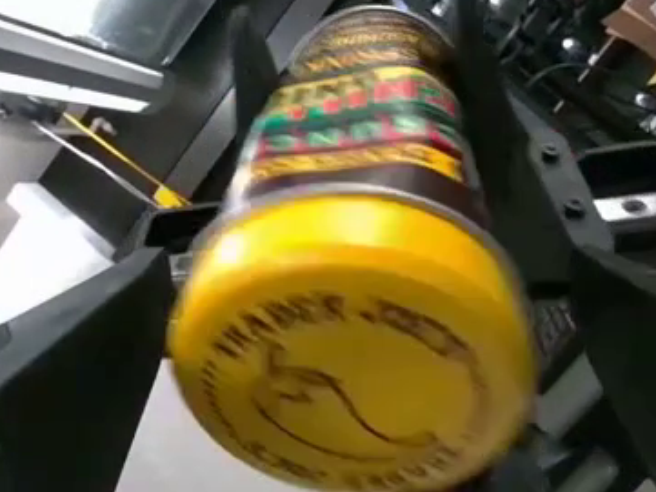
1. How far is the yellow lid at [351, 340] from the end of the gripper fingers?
3.2 cm.
